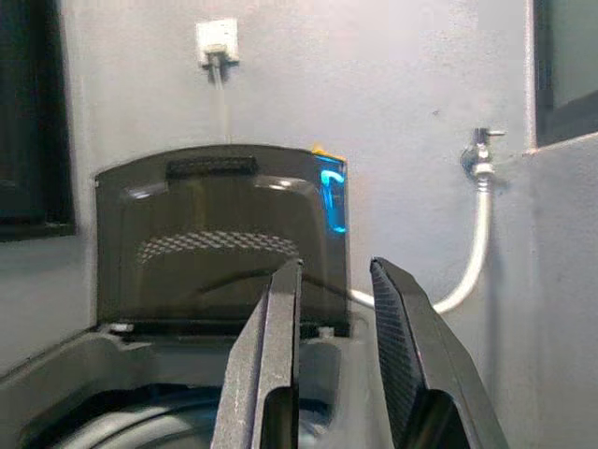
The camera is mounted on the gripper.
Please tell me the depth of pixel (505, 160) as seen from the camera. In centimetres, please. 69.4 centimetres.
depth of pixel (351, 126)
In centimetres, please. 75.0 centimetres.
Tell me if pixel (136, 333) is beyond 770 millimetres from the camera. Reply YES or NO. NO.
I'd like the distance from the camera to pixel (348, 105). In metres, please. 0.751 metres.
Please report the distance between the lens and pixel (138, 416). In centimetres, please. 56.3 centimetres.
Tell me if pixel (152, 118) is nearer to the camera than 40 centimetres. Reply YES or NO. NO.
